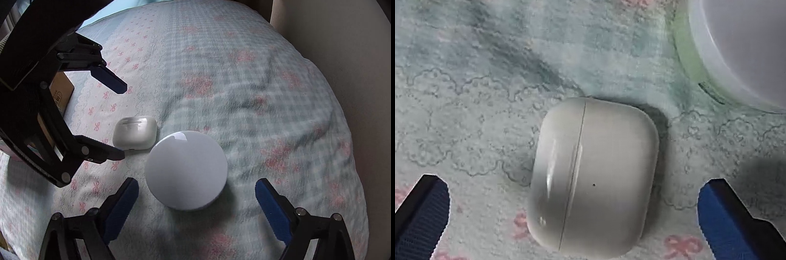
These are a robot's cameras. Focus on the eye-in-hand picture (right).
Input: How far is the round white-lidded jar at (782, 11) away from the white earbud case at (592, 176)? Tell me briefly.
Output: Roughly 83 millimetres in a straight line.
Input: Estimate how far from the lens the white earbud case at (592, 176) is. Answer in a sentence.
Output: That's 126 millimetres.
Input: the white earbud case at (592, 176), width
Tell me briefly.
Output: Probably around 44 millimetres.
Input: distance camera the round white-lidded jar at (782, 11)
Answer in a sentence.
Output: I'd estimate 103 millimetres.
